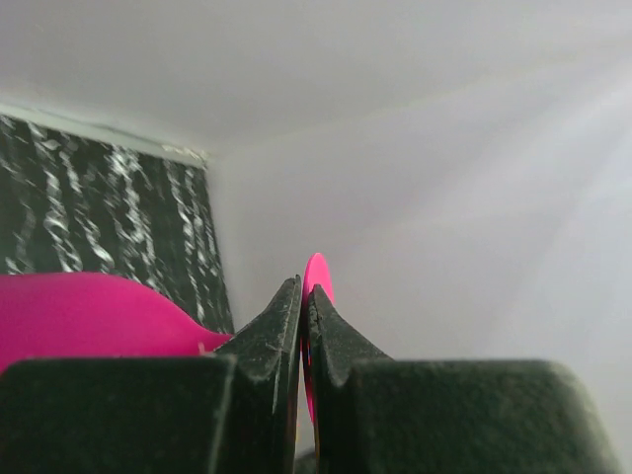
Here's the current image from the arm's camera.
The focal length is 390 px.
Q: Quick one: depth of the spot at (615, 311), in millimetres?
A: 651
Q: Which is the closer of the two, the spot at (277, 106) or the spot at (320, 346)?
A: spot at (320, 346)
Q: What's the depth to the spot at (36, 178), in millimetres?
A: 476
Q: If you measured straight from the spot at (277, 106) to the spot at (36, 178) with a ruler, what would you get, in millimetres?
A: 399
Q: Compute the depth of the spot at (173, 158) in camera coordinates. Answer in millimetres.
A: 759
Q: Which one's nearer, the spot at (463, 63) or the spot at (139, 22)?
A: spot at (139, 22)
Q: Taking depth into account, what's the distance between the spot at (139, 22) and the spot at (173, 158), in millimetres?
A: 367
